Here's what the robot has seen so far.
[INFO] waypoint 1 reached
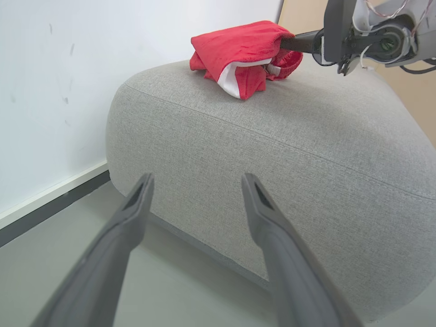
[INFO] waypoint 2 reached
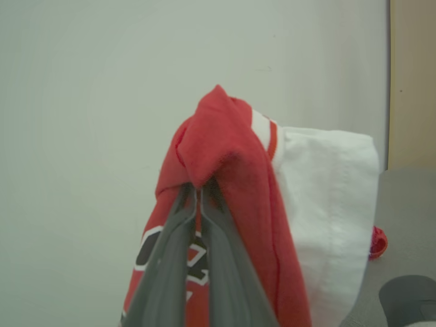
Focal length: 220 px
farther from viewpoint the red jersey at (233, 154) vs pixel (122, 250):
pixel (122, 250)
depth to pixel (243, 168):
9.5 centimeters
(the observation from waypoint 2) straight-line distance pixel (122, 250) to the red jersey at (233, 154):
53.7 centimeters
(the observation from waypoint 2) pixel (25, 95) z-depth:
38.1 centimeters
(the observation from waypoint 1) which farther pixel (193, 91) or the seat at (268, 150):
pixel (193, 91)
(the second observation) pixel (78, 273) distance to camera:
45.7 centimeters
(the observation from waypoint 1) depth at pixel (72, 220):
46.5 centimeters
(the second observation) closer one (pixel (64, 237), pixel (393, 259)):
pixel (64, 237)
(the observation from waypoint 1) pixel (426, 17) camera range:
24.9 centimeters
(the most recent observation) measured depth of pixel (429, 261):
49.7 centimeters
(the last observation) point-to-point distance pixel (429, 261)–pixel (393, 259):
7.1 centimeters
